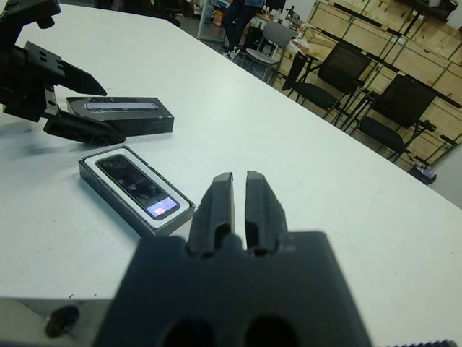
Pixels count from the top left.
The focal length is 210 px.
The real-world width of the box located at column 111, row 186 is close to 5 cm.
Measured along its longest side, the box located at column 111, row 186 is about 11 cm.
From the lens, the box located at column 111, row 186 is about 19 cm away.
